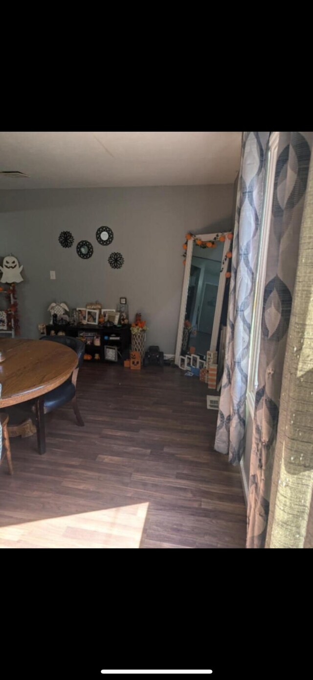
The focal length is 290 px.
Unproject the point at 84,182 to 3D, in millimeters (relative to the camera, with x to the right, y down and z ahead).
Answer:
(-947, -2071, 3848)

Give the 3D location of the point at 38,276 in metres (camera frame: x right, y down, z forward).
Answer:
(-1.86, -1.00, 4.59)

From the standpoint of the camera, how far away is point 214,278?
3.61 meters

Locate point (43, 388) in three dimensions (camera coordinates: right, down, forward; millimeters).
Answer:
(-677, 289, 1749)

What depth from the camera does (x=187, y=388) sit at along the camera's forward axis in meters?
3.42

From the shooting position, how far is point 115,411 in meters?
2.82

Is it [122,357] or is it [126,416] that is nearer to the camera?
[126,416]

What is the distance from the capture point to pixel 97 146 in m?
2.50

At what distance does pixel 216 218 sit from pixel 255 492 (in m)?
3.49

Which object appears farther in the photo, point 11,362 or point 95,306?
point 95,306

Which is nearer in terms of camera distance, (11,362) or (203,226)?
(11,362)

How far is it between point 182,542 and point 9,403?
1162 mm

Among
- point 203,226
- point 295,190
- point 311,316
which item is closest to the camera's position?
point 311,316

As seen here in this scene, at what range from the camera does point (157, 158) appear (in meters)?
2.78

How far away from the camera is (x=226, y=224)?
12.4 feet

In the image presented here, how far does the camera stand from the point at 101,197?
408 cm

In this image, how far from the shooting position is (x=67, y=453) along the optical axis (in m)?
2.18

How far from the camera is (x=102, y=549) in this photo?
1397 millimetres

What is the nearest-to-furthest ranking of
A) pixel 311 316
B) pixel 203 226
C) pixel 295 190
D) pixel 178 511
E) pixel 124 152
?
pixel 311 316, pixel 295 190, pixel 178 511, pixel 124 152, pixel 203 226

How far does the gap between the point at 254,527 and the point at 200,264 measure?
3.18 m

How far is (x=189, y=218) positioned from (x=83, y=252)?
1.60m

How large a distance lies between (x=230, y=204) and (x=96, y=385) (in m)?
2.83

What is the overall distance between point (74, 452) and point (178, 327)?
242 centimetres
